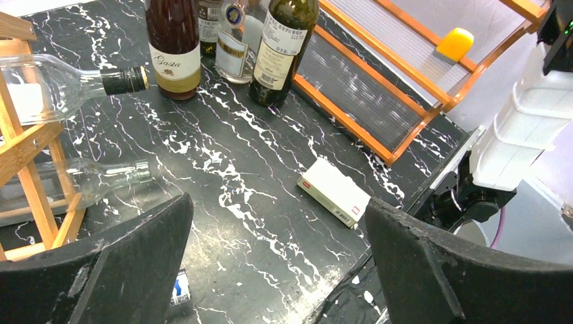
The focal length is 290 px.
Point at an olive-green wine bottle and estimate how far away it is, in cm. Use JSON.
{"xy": [291, 18], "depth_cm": 40.7}
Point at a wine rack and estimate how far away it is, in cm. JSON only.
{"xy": [26, 140], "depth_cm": 24.9}
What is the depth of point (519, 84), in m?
0.317
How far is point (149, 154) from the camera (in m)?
0.455
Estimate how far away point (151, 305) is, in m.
0.103
